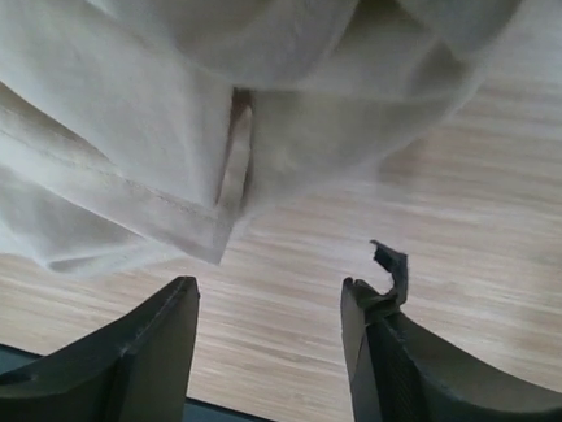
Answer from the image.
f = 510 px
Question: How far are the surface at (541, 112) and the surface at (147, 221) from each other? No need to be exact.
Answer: 12 centimeters.

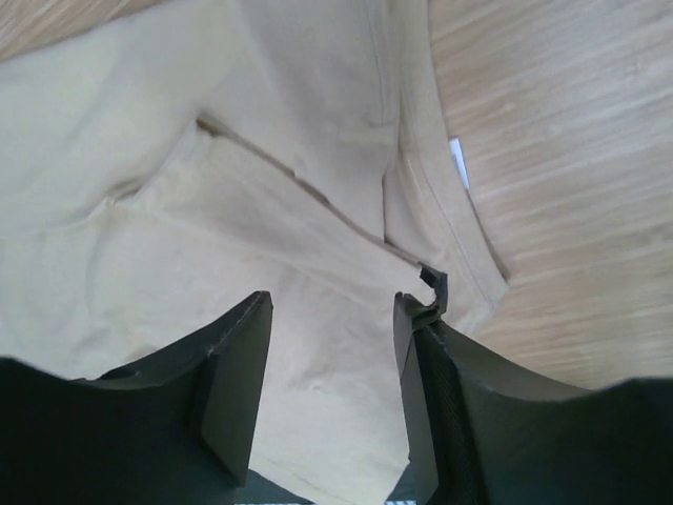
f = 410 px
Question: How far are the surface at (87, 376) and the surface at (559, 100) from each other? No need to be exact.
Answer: 49 centimeters.

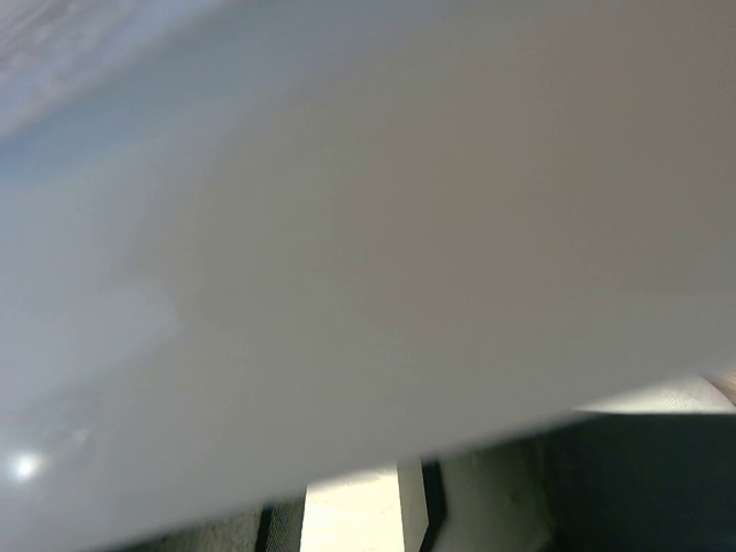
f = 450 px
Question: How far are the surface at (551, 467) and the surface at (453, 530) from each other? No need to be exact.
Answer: 4 centimeters.

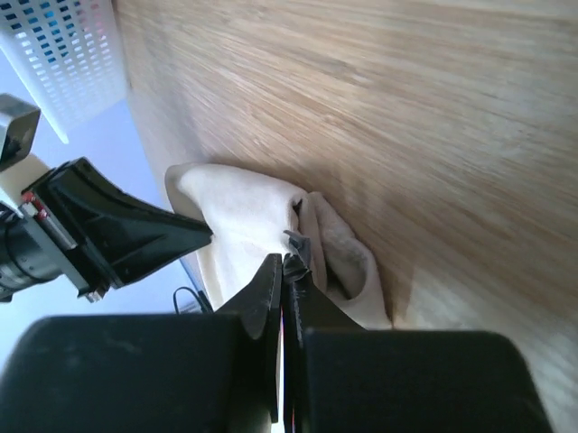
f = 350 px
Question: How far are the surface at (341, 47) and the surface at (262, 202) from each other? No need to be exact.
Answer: 9 centimeters.

